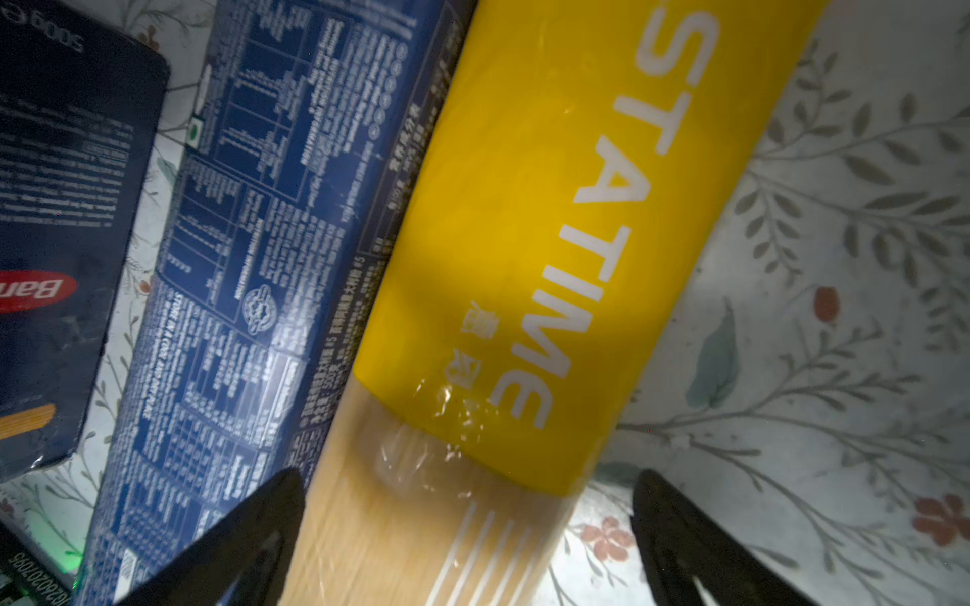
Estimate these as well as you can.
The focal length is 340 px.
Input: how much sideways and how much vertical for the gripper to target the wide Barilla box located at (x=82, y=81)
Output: left: 14.1 cm / up: 9.9 cm
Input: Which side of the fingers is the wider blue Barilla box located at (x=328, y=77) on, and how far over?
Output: left: 3.9 cm
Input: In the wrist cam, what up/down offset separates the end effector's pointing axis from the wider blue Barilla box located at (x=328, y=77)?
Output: up: 9.7 cm
